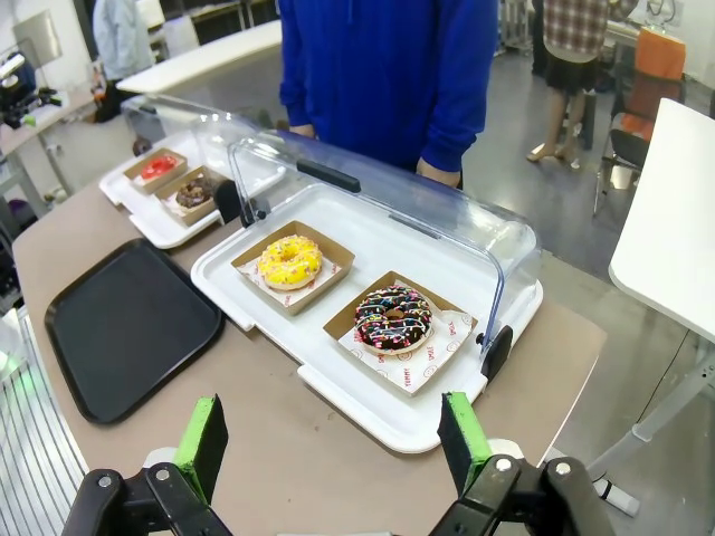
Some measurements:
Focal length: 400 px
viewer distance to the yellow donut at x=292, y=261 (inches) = 22.5
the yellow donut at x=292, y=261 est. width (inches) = 3.4
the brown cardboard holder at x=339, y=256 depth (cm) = 58.5
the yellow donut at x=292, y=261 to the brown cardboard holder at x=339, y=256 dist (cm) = 6.9
